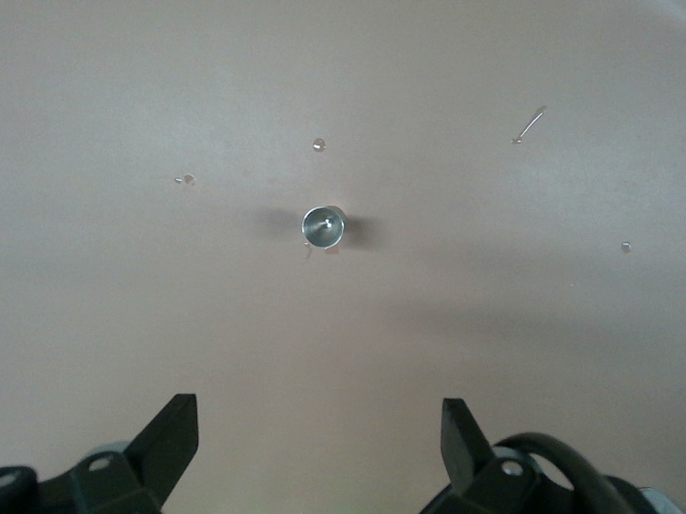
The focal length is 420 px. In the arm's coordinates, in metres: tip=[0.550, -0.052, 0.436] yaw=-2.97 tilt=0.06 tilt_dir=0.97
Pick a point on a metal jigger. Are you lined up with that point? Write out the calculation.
Metal jigger: at (323, 224)
Where the gripper would land: (351, 264)
Error right in the image ≈ -0.038 m
Error up in the image ≈ 0.060 m
Image right, in the arm's axes = (cos(yaw), sin(yaw)) = (cos(-2.97), sin(-2.97)) = (-0.985, -0.171)
Image up, in the arm's axes = (-sin(yaw), cos(yaw)) = (0.171, -0.985)
Move = error right × image right + error up × image up = -0.038 × (-0.985, -0.171) + 0.060 × (0.171, -0.985) = (0.048, -0.053) m
Target = tip + move = (0.550, -0.052) + (0.048, -0.053) = (0.598, -0.105) m
Length of the move = √(0.048² + (-0.053)²) = 0.072 m
Lined up (within 0.02 m)? 0.072 ≥ 0.02, so no
